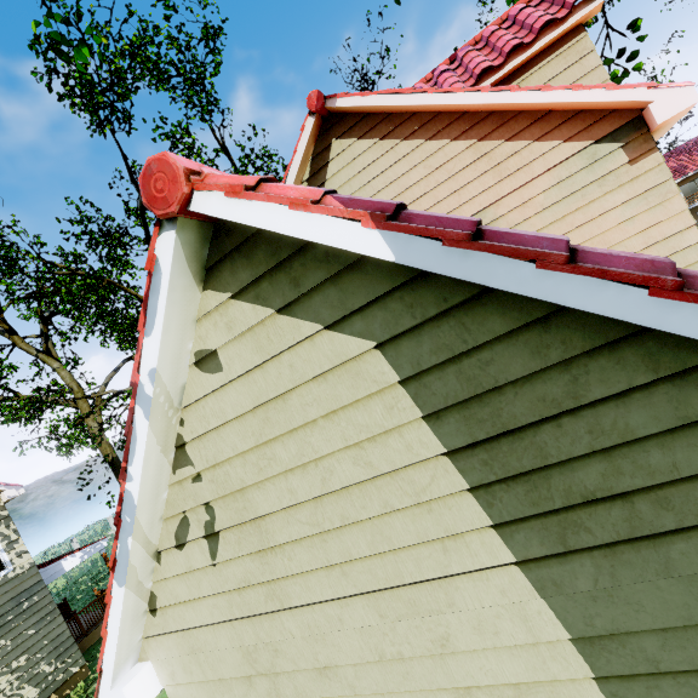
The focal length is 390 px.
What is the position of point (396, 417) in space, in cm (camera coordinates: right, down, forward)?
(29, 42, 236)

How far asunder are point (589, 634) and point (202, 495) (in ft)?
9.01

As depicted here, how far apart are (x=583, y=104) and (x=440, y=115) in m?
2.11

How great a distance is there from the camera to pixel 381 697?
275 centimetres

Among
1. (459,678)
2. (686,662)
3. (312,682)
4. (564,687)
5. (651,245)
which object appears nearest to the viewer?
(686,662)

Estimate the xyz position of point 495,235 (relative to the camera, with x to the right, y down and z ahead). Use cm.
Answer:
(69, -53, 183)

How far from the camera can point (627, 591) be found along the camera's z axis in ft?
6.57

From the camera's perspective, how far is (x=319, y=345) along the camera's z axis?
249 centimetres

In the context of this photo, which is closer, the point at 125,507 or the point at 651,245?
the point at 125,507

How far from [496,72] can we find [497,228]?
6181 millimetres

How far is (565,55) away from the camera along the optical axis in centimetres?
614

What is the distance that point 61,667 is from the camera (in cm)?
1175

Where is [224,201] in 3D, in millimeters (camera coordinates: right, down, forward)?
(-697, -823, 2221)

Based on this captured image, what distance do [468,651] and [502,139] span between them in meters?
6.73

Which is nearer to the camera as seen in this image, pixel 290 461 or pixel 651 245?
pixel 290 461

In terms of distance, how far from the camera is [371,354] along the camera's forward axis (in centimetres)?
236

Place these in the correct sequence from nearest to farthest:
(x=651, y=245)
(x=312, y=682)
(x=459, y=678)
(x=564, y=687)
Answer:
(x=564, y=687)
(x=459, y=678)
(x=312, y=682)
(x=651, y=245)

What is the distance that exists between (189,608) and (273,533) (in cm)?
136

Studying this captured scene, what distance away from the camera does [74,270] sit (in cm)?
1929

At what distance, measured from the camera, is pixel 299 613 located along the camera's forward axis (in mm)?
2936

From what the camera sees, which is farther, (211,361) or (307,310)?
(211,361)

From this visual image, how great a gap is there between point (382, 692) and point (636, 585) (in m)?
1.92

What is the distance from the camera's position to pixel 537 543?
2153 millimetres
